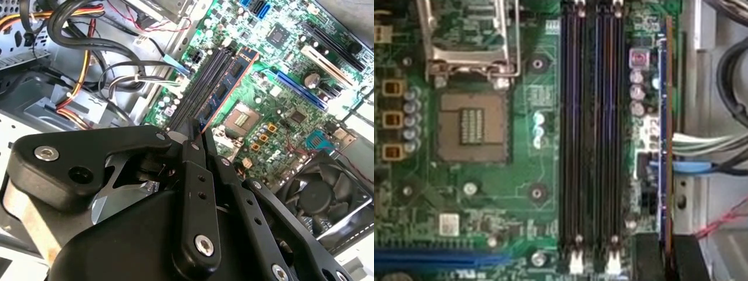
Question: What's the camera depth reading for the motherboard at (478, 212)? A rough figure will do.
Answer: about 34 cm

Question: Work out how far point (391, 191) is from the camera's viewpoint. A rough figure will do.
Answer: about 35 cm

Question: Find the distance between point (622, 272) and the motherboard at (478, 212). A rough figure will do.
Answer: about 9 cm

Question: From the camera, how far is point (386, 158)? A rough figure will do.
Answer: about 34 cm

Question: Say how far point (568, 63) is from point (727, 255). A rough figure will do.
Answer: about 14 cm

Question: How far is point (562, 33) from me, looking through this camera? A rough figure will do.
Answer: about 32 cm

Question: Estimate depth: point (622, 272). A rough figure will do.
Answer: about 33 cm

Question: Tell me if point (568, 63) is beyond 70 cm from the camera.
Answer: no

